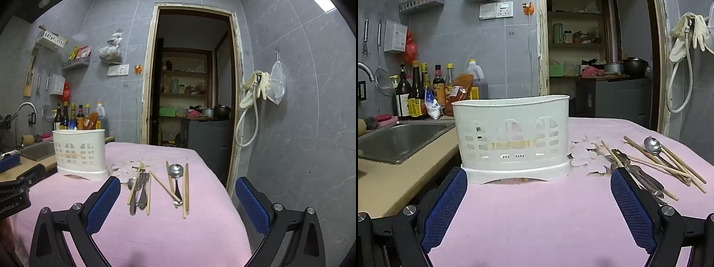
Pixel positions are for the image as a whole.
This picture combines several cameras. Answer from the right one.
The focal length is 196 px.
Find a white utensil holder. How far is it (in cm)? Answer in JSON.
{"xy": [512, 138], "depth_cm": 28.0}
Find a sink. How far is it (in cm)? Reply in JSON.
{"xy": [401, 138], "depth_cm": 68.9}
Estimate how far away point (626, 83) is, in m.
1.298
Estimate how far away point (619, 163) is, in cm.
31.6
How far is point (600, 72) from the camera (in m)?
1.845
